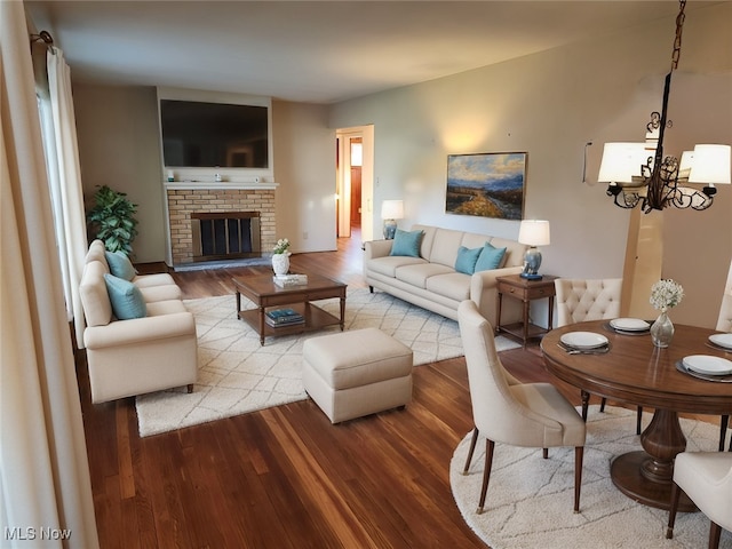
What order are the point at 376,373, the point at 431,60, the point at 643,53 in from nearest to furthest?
the point at 376,373
the point at 643,53
the point at 431,60

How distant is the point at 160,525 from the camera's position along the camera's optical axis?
2.30 meters

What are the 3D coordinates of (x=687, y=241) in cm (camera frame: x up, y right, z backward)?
(27, 271, -412)

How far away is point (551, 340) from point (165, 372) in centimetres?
257

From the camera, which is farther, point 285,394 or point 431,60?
point 431,60

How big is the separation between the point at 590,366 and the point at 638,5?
2.93m

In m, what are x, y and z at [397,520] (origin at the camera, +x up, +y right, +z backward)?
(-1.18, 0.15, -2.35)

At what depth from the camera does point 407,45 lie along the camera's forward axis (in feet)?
15.7

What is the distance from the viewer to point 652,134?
408 cm

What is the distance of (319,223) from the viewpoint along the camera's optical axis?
9867 mm

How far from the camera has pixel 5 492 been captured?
124cm

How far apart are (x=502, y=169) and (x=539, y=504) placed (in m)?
3.99

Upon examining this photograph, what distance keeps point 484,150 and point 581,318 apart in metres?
3.10

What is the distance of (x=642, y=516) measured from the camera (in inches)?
93.4

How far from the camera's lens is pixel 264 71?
6.27m

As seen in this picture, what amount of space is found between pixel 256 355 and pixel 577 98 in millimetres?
3859

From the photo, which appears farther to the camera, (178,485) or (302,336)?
(302,336)

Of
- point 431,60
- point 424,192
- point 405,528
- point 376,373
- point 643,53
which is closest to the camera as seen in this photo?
point 405,528

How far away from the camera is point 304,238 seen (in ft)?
32.0

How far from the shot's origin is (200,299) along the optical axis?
6270 mm

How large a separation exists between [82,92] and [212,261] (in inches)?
128

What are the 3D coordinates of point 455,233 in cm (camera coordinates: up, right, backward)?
(50, 111, -606)
